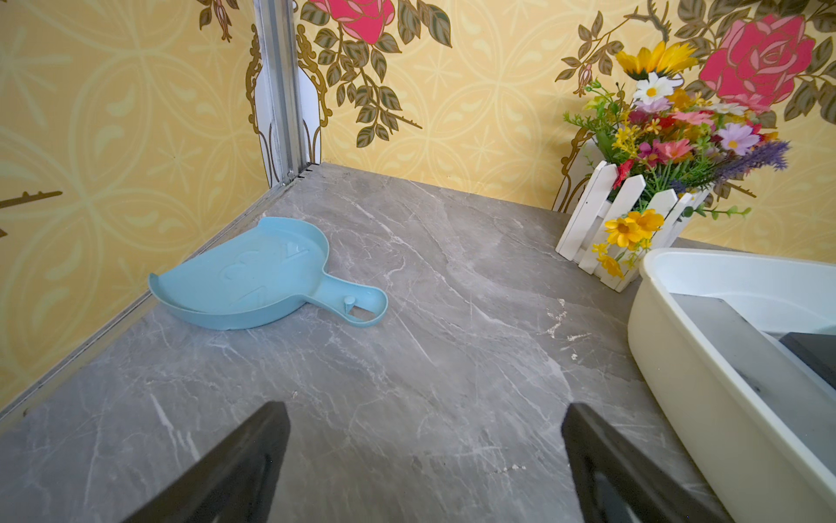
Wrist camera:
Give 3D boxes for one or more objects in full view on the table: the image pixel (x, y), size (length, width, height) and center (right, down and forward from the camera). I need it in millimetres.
1. light blue dustpan: [259, 276]; [190, 138, 30]; [-121, 17, 267] mm

